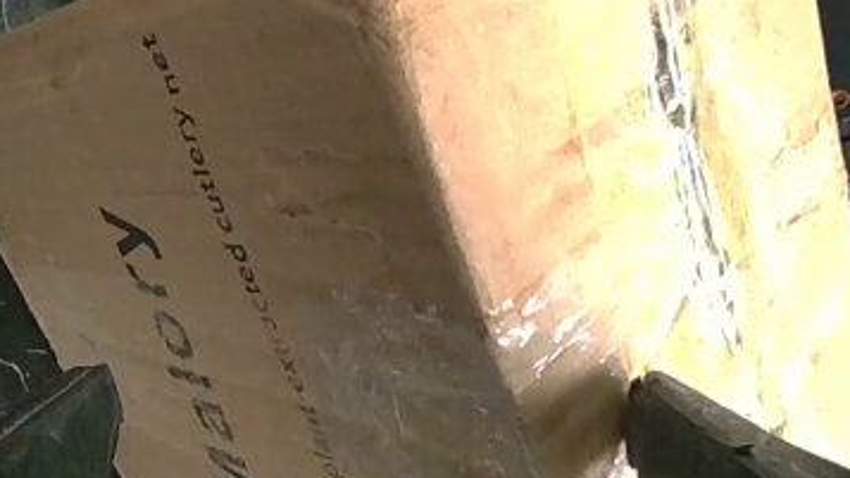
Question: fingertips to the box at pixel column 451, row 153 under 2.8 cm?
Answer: No.

